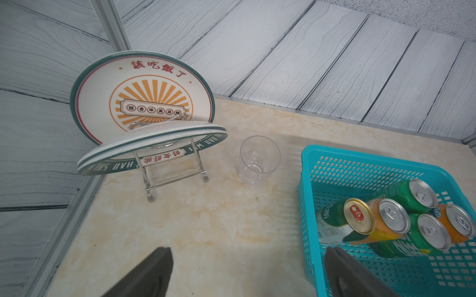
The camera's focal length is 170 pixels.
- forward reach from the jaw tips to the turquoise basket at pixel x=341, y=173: 25.4 cm
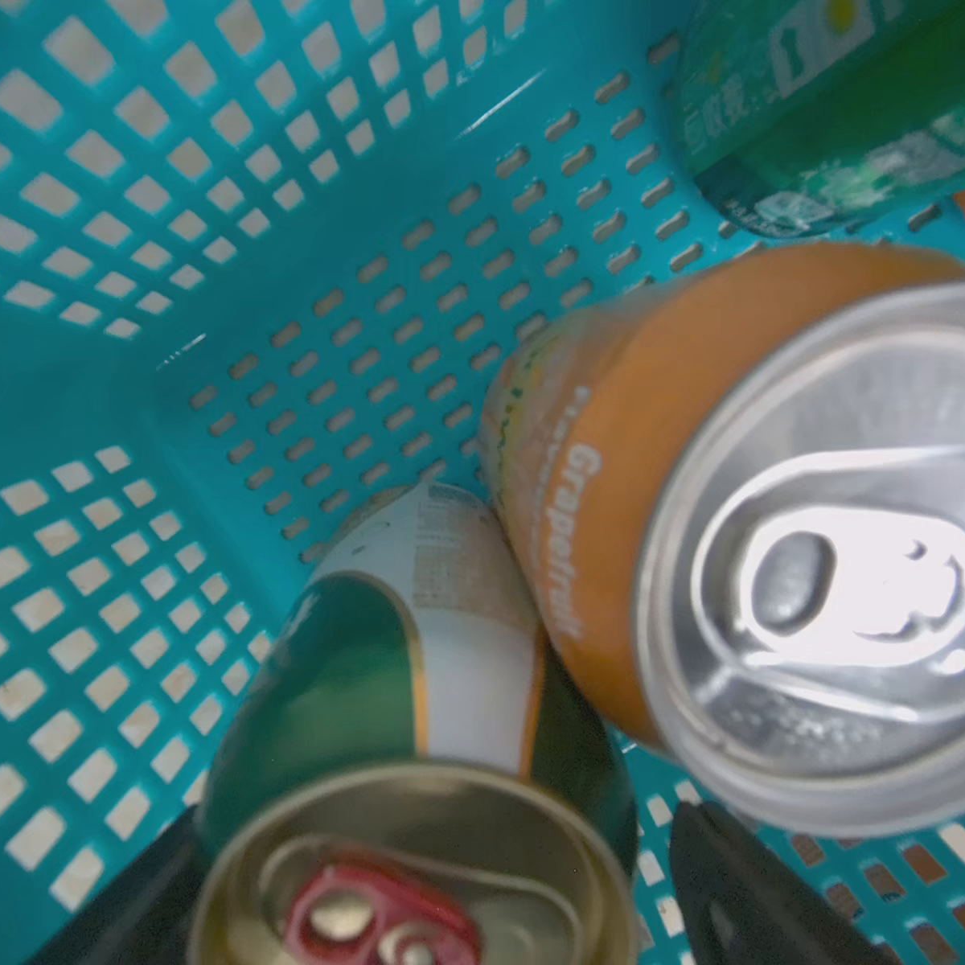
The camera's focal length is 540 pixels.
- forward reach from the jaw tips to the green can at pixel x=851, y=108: 5.0 cm
